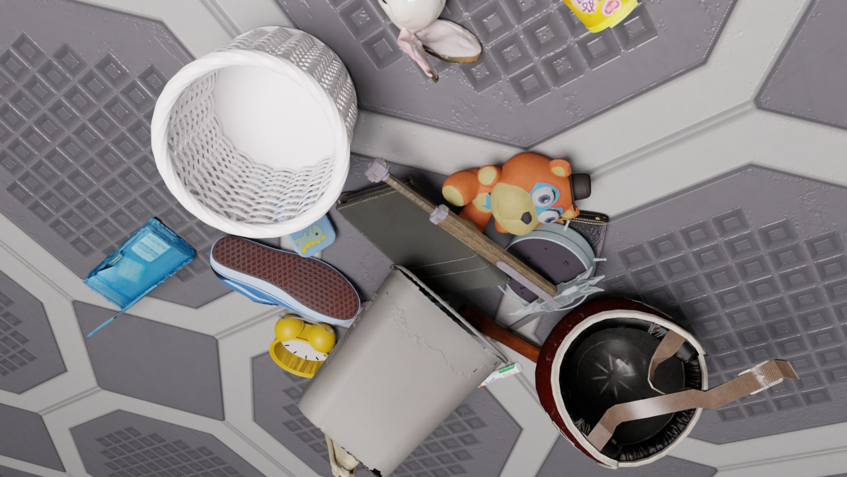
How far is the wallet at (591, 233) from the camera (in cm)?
82.9
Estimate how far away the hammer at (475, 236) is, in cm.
74.3
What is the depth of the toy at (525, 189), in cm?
75.2
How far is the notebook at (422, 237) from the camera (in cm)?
82.9
